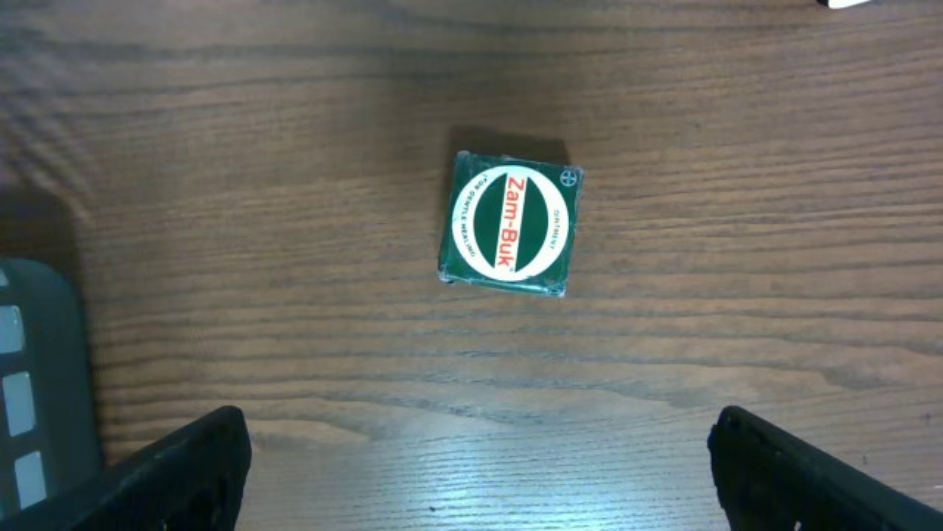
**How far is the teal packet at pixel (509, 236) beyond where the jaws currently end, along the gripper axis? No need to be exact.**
Roughly 14 cm.

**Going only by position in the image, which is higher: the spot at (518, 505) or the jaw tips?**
The jaw tips.

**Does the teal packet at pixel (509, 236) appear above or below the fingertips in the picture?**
Above.

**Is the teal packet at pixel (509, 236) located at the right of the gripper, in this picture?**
Yes

